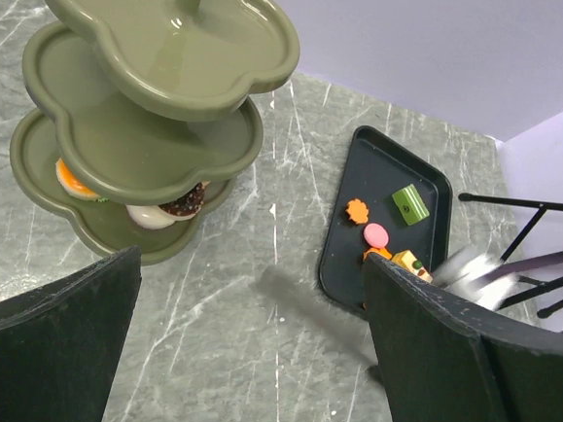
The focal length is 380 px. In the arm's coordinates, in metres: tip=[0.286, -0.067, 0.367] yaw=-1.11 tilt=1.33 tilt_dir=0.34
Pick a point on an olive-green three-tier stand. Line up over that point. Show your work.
Olive-green three-tier stand: pixel (146, 69)
Where the gripper would land: (129, 339)
Error right in the image ≈ -0.047 m, after correcting for the viewing angle (in raw pixels, the point is right of the landing spot)
Error up in the image ≈ 0.153 m
Image right, in the arm's axes = (cos(yaw), sin(yaw)) = (cos(-1.11), sin(-1.11)) = (0.445, -0.896)
Image up, in the arm's axes = (-sin(yaw), cos(yaw)) = (0.896, 0.445)
Move = error right × image right + error up × image up = -0.047 × (0.445, -0.896) + 0.153 × (0.896, 0.445) = (0.116, 0.110) m
Goal = tip + move = (0.286, -0.067) + (0.116, 0.110) = (0.402, 0.043) m
Distance to move = √(0.116² + 0.110²) = 0.160 m
Lined up to begin with (within 0.02 m)? 0.160 ≥ 0.02, so no
